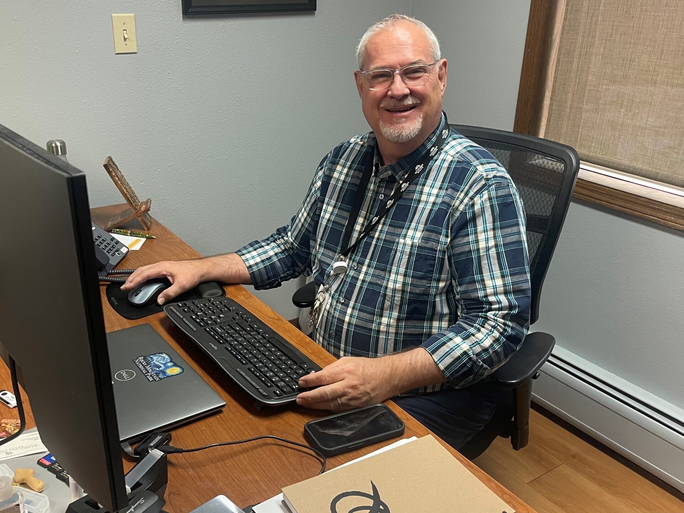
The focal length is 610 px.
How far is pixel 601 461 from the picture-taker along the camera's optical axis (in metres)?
2.03

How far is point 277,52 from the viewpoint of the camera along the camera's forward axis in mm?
2195

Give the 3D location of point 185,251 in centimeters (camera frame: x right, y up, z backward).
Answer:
(-44, 1, -167)

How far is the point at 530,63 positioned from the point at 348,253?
1.11 meters

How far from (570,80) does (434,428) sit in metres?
1.33

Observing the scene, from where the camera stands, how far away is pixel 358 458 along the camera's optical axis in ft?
2.92

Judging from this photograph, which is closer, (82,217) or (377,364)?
(82,217)

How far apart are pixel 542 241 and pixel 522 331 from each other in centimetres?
25

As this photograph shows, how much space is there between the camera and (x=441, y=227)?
129 centimetres

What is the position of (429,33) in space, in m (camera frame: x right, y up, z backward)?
(0.20, 0.51, -1.40)

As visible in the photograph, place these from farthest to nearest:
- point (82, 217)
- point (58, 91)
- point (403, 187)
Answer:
point (58, 91)
point (403, 187)
point (82, 217)

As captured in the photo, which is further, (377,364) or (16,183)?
(377,364)

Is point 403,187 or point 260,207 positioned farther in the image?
point 260,207

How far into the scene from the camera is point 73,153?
1.92 meters

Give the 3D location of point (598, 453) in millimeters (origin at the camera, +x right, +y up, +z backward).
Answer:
(847, -652, -2064)

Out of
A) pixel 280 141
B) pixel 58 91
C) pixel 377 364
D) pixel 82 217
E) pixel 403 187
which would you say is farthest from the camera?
pixel 280 141

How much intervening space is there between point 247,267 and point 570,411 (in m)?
1.30

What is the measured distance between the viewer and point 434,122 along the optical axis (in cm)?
140

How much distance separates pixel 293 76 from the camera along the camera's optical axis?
7.44 ft

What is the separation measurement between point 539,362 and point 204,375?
26.3 inches

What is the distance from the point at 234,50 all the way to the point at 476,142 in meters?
0.99

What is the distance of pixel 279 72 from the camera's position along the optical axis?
2229 mm

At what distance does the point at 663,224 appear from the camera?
182 cm
